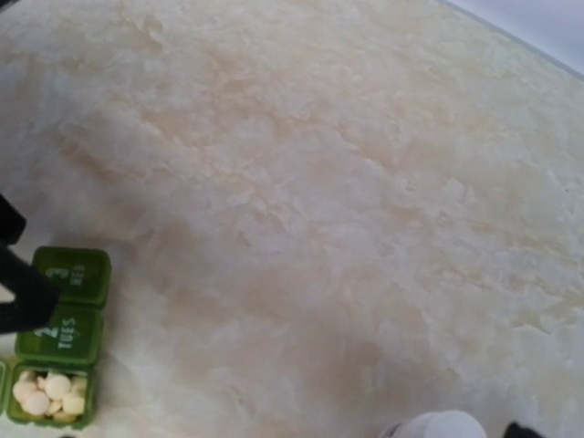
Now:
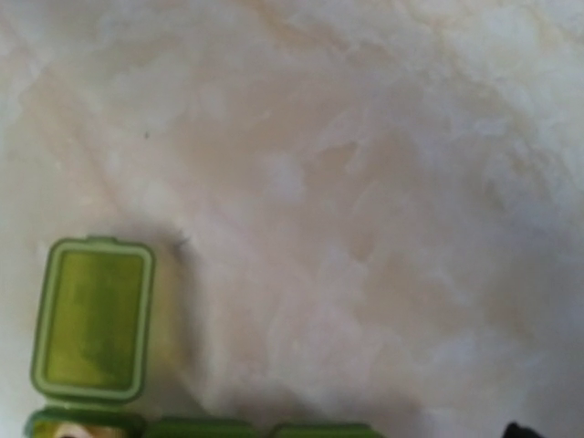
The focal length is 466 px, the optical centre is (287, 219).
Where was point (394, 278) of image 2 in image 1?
[183, 299]
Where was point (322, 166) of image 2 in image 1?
[135, 247]
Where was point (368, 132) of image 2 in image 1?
[160, 222]
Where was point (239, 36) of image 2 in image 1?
[82, 185]
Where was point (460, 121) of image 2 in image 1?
[217, 201]
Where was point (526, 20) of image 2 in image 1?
[265, 122]
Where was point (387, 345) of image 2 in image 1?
[183, 336]
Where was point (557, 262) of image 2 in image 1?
[293, 268]
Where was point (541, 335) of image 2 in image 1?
[286, 314]
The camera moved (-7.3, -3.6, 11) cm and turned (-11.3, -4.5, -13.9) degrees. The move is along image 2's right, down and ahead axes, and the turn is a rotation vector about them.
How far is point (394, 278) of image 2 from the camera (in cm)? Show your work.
Match in image 1: (183, 299)
Lens distortion: small
Corrected for the turn = (183, 299) rotated by (11.3, 4.5, 13.9) degrees = (217, 184)
Shift in x = 217 − 394 = -177 px
Pixels from centre = 217 − 287 = -70 px
Depth = (focal length × move right − pixels from centre × move ahead) / shift = (466 × (-7.3) − (-70) × 11) / (-177) = (-3401.8 − (-770)) / (-177) = -2631.8 / (-177) = 14.9 cm
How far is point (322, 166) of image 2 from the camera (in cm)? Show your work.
Match in image 1: (135, 247)
Lens distortion: small
Corrected for the turn = (135, 247) rotated by (11.3, 4.5, 13.9) degrees = (181, 123)
Shift in x = 181 − 322 = -141 px
Pixels from centre = 181 − 287 = -106 px
Depth = (focal length × move right − pixels from centre × move ahead) / shift = (466 × (-7.3) − (-106) × 11) / (-141) = (-3401.8 − (-1166)) / (-141) = -2235.8 / (-141) = 15.9 cm
